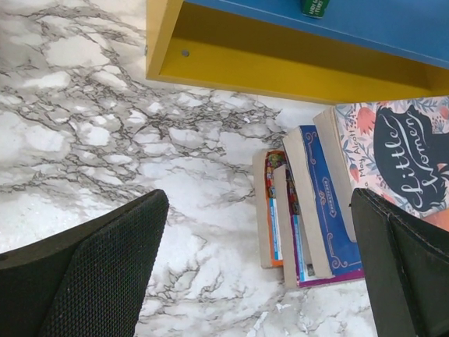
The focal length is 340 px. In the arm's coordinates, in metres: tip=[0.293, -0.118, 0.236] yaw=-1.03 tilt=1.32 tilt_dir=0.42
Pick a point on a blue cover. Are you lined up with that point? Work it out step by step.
Blue cover: at (341, 249)
Going straight down, the gripper lands at: (164, 256)
Gap right in the picture ≈ 0.144 m
Gap up in the picture ≈ 0.003 m
Picture right, in the arm's axes = (cos(yaw), sin(yaw)) = (cos(-1.03), sin(-1.03)) = (0.515, -0.857)
Picture up, in the arm's axes = (-sin(yaw), cos(yaw)) = (0.857, 0.515)
Move = gap right * picture right + gap up * picture up = 0.144 * (0.515, -0.857) + 0.003 * (0.857, 0.515) = (0.077, -0.122) m
Target = tip + move = (0.293, -0.118) + (0.077, -0.122) = (0.370, -0.240) m
Distance to move = sqrt(0.077^2 + (-0.122)^2) = 0.144 m
Lined up (within 0.02 m)? 0.144 >= 0.02, so no
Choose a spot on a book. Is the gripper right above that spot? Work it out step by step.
Book: at (394, 149)
Going straight down, the gripper lands at: (164, 256)
Gap right in the picture ≈ 0.197 m
Gap up in the picture ≈ 0.103 m
Picture right, in the arm's axes = (cos(yaw), sin(yaw)) = (cos(-1.03), sin(-1.03)) = (0.515, -0.857)
Picture up, in the arm's axes = (-sin(yaw), cos(yaw)) = (0.857, 0.515)
Move = gap right * picture right + gap up * picture up = 0.197 * (0.515, -0.857) + 0.103 * (0.857, 0.515) = (0.190, -0.116) m
Target = tip + move = (0.293, -0.118) + (0.190, -0.116) = (0.483, -0.234) m
Distance to move = sqrt(0.190^2 + (-0.116)^2) = 0.223 m
Lined up (within 0.02 m)? 0.223 >= 0.02, so no
